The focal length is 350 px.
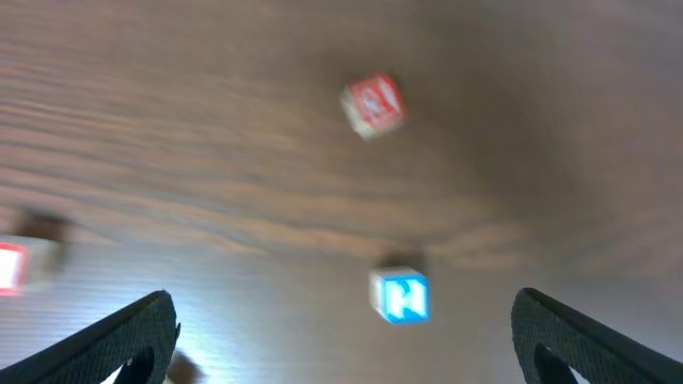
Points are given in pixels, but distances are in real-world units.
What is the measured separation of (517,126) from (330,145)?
0.527 ft

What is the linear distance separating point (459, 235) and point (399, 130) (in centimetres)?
9.6

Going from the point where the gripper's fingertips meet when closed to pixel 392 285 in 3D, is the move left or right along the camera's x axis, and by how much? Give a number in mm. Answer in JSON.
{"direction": "right", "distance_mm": 37}

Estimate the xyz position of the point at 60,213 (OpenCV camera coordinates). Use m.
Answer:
(-0.190, 0.016, 0.234)

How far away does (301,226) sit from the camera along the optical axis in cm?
25.8

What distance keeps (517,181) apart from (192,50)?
27.6 centimetres

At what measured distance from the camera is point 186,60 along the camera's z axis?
254mm

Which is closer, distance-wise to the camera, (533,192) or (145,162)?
(145,162)

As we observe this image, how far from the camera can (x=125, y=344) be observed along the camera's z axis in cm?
7.6

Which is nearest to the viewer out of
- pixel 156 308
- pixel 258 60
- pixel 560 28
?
pixel 156 308

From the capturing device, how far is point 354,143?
26.9 cm

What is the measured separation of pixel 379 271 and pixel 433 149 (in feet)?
0.35

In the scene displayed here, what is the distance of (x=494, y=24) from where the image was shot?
295mm

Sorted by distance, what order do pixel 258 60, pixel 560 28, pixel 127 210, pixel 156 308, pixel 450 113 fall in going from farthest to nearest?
pixel 560 28, pixel 450 113, pixel 258 60, pixel 127 210, pixel 156 308

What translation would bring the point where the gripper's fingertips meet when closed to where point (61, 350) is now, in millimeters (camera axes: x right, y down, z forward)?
(-52, -5, -30)

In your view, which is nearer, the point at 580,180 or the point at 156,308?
the point at 156,308

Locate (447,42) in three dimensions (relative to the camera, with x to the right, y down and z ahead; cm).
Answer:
(9.1, -12.3, 28.7)

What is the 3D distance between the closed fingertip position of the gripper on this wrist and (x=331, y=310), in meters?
0.17

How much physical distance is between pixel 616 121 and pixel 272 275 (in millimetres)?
326

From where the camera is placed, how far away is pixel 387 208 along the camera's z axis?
0.884 feet

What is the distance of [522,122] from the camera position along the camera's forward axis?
0.29m

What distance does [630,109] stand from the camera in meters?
0.31

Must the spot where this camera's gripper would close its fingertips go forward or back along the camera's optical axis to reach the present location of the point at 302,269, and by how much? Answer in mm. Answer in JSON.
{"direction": "forward", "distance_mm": 162}

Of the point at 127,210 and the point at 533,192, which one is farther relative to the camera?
the point at 533,192

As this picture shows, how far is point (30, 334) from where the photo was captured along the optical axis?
227mm

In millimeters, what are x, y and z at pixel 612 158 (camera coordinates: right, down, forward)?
(242, -28, 304)

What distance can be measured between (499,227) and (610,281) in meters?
0.11
